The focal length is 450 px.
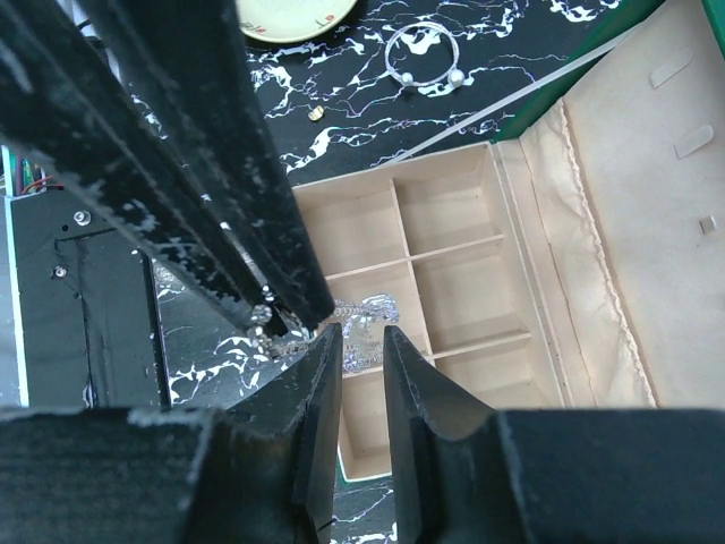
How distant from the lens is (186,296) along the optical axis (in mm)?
402

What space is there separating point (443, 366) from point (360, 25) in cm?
33.2

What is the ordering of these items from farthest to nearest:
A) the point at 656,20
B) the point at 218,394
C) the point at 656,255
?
the point at 218,394 → the point at 656,255 → the point at 656,20

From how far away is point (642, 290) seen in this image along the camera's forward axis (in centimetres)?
25.7

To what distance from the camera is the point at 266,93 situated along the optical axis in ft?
1.393

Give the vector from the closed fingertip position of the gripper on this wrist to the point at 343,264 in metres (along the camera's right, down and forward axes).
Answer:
(-0.019, -0.030, 0.242)

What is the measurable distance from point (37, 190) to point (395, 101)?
0.356 meters

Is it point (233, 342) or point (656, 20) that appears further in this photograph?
point (233, 342)

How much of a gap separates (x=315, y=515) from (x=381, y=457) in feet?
1.007

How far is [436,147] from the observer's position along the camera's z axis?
1.336ft

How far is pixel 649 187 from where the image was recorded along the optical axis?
0.789ft

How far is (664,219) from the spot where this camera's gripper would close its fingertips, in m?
0.190

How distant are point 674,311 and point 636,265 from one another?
0.033m

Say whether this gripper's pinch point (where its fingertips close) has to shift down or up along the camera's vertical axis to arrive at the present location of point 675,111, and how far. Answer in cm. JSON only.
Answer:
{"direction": "up", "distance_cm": 10.2}

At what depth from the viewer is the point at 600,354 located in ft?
0.974

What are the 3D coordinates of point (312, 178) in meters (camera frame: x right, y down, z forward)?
(-0.051, -0.091, 0.410)

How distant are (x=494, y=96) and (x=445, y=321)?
21.4 centimetres

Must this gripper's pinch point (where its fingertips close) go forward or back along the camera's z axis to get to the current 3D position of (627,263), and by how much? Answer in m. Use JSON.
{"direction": "forward", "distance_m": 0.116}

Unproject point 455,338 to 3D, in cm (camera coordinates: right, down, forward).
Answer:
(7.5, 5.2, 37.6)

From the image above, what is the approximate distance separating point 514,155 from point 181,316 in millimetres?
315

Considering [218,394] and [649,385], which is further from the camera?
[218,394]

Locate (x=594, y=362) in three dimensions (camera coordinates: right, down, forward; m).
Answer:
(0.157, 0.059, 0.305)

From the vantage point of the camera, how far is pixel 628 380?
0.277 metres

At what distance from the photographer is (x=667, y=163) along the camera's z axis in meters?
0.228

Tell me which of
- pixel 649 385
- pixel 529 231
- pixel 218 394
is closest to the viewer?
pixel 649 385

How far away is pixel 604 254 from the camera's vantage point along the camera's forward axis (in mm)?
281

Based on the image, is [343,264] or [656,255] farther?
[343,264]
